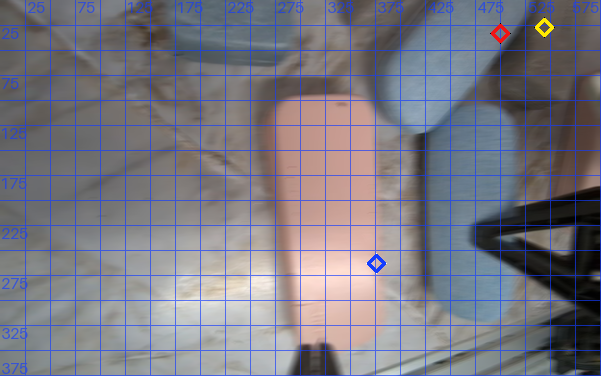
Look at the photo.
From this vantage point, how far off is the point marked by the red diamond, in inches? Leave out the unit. 7.8
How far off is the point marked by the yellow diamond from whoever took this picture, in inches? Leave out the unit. 8.5
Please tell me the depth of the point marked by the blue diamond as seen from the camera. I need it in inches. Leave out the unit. 7.4
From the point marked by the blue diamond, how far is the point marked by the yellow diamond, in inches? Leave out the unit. 8.8
